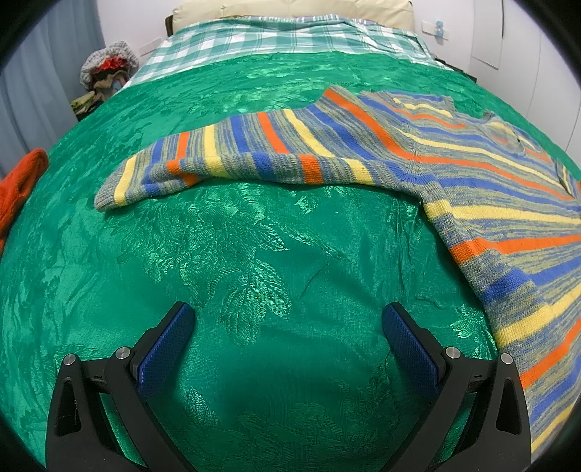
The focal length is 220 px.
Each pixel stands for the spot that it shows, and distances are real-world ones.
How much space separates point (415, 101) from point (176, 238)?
291 mm

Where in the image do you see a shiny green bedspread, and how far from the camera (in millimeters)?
[225,90], 288 millimeters

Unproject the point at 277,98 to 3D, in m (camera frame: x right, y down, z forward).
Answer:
(-0.012, -0.175, 0.236)

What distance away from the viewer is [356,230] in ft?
0.36

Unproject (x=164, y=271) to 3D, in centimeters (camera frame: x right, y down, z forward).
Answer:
(-6.5, 1.7, 10.3)

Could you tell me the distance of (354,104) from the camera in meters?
0.17

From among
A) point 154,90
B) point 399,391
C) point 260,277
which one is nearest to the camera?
point 399,391

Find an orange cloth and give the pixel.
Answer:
(18, 185)

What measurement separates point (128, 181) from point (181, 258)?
0.10 m

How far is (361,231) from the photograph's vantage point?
0.11 metres

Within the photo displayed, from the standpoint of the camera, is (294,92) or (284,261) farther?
(294,92)

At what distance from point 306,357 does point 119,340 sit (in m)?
0.09

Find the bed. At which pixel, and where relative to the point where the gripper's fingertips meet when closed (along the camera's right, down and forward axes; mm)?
[254, 254], offset (-16, -28, -24)

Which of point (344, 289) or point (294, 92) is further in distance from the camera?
point (294, 92)

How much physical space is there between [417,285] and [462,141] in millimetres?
182

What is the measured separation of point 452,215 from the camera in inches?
4.08

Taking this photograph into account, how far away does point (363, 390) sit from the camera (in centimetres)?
6.8

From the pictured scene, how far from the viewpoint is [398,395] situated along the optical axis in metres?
0.06

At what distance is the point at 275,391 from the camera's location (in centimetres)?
7.0

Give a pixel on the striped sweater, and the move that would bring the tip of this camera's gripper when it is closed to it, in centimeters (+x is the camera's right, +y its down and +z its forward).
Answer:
[453, 153], offset (14.8, -11.1, 1.5)

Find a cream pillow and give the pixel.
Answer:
(290, 9)

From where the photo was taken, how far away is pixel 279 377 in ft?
0.24
